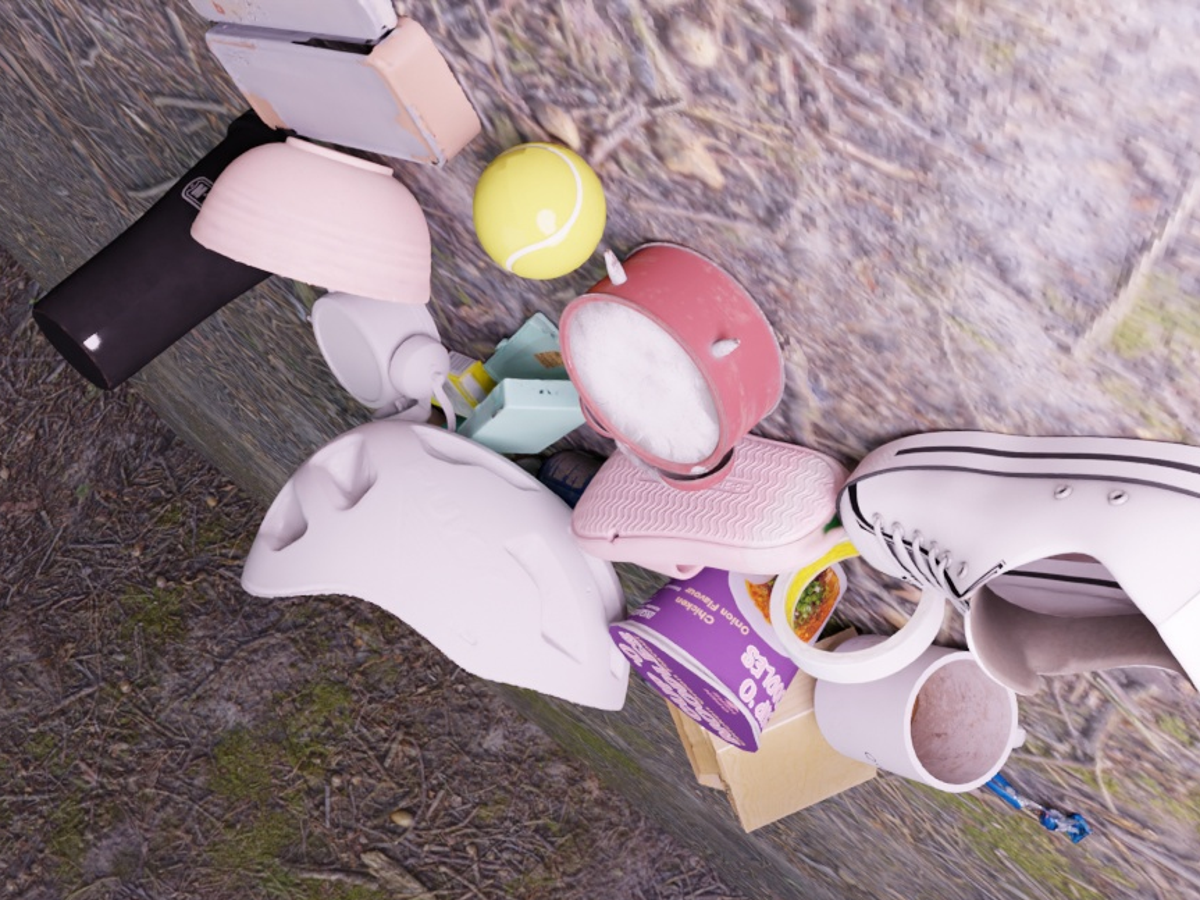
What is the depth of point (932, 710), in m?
0.761
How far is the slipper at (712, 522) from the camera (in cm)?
74.8
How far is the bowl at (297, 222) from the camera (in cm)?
80.0
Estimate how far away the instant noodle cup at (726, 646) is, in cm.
81.9
